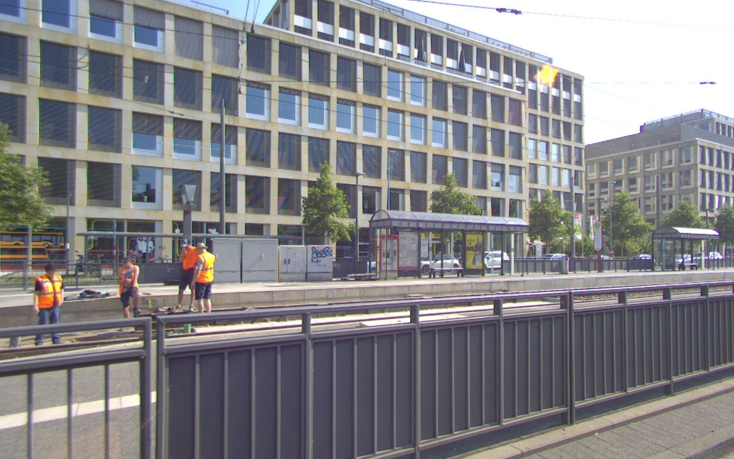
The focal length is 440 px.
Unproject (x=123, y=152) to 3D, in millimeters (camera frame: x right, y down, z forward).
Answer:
(-17145, -5191, 30770)

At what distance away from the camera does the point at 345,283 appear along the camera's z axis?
14383 mm

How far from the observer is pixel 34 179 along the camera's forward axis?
23192 millimetres

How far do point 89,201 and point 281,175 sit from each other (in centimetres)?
1400

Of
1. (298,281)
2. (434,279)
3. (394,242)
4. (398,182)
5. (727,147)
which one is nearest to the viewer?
(298,281)

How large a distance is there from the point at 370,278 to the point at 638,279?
1419 centimetres

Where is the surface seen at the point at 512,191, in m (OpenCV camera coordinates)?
(16.68, -4.15, 50.68)

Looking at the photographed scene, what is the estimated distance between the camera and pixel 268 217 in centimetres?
3590

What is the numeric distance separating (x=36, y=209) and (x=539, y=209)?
4036cm

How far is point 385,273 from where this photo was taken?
64.9ft

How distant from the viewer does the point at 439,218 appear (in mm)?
19780

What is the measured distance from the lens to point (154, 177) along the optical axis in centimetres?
3202

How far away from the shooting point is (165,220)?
3201 cm

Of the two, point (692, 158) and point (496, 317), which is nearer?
point (496, 317)

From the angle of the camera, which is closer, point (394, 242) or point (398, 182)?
point (394, 242)

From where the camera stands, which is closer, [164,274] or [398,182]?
[164,274]

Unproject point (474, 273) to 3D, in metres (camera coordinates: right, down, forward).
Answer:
(5.14, 2.03, 21.04)

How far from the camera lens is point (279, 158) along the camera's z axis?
36.9 metres

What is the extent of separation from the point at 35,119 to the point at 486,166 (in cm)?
4025

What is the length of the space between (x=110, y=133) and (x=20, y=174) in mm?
8885

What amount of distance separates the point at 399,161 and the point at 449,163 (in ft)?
20.3

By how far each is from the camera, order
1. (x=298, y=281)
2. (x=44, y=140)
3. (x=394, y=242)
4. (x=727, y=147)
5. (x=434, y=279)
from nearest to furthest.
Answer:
(x=298, y=281), (x=434, y=279), (x=394, y=242), (x=44, y=140), (x=727, y=147)

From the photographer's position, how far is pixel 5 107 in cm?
2781
